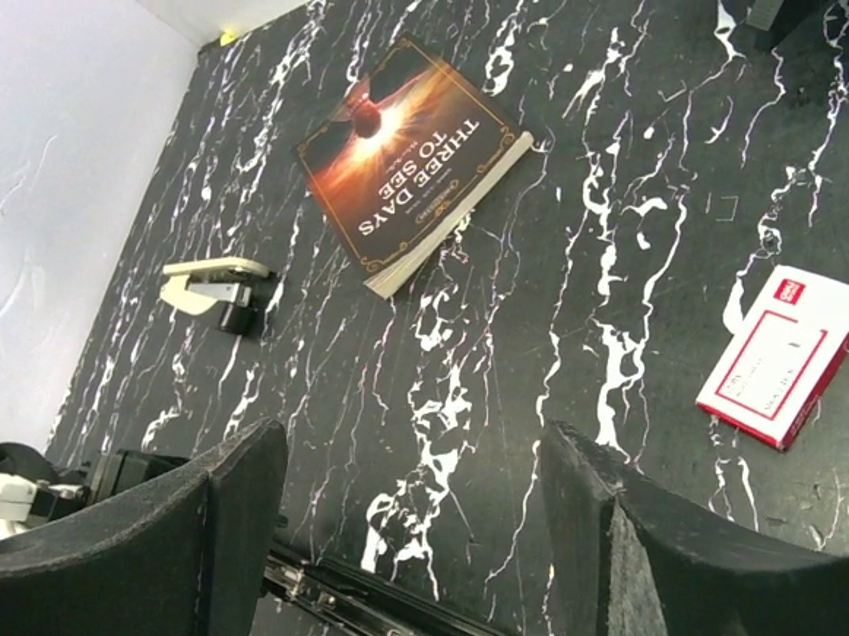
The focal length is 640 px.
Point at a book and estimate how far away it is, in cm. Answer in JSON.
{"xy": [417, 142], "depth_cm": 46.7}
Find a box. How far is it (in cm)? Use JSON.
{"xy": [808, 313], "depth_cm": 25.7}
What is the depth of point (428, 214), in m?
0.428
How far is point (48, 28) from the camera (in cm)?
75.9
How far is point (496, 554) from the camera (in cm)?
32.4
